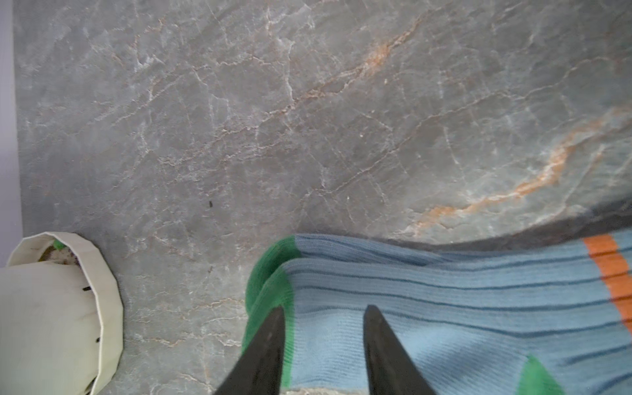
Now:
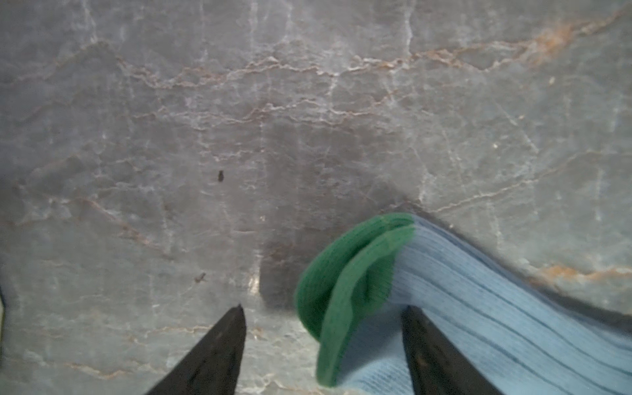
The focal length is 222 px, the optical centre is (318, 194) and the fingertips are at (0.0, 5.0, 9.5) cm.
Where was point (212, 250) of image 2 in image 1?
[213, 250]
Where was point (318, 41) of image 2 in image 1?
[244, 112]
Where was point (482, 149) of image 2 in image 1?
[353, 141]
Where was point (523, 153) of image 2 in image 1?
[382, 134]
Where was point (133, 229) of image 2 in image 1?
[174, 247]
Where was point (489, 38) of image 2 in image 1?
[336, 72]
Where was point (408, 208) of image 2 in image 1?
[317, 194]
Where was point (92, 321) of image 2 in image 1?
[162, 309]
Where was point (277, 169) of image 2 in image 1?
[238, 191]
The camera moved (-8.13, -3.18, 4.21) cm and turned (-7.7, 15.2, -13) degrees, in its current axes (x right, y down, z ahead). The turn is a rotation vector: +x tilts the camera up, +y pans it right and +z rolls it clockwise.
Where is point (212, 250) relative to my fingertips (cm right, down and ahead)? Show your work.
Match in image 1: (213, 250)
Lens distortion: small
With the camera's turn undone = (213, 250) rotated by (7.7, -15.2, 13) degrees = (123, 190)
Parallax in x = 123 − 212 = -89 px
Pixels from centre = 123 − 318 = -195 px
Depth = (focal length × move right − pixels from centre × move ahead) ÷ parallax = (222 × (-8.13) − (-195) × 4.21) ÷ (-89) = (-1804.86 − (-820.95)) ÷ (-89) = -983.91 ÷ (-89) = 11.1 cm
Right of the camera ≈ -5.3 cm
Down from the camera ≈ 2.6 cm
Offset = (right, down, depth) − fingertips = (-5.3, 2.6, 11.1) − (0.0, 5.0, 9.5) = (-5.3, -2.4, 1.6) cm
Between the fingers? no
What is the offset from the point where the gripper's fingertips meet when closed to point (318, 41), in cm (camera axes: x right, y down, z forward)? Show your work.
Match in image 1: (244, 112)
Lens distortion: small
With the camera's turn undone = (244, 112) rotated by (7.7, -15.2, 13) degrees = (192, 37)
Parallax in x = 192 − 318 = -126 px
Pixels from centre = 192 − 318 = -126 px
Depth = (focal length × move right − pixels from centre × move ahead) ÷ parallax = (222 × (-8.13) − (-126) × 4.21) ÷ (-126) = (-1804.86 − (-530.46)) ÷ (-126) = -1274.4 ÷ (-126) = 10.1 cm
Right of the camera ≈ 0.0 cm
Down from the camera ≈ -6.5 cm
Offset = (right, down, depth) − fingertips = (0.0, -6.5, 10.1) − (0.0, 5.0, 9.5) = (0.0, -11.5, 0.6) cm
Between the fingers? no
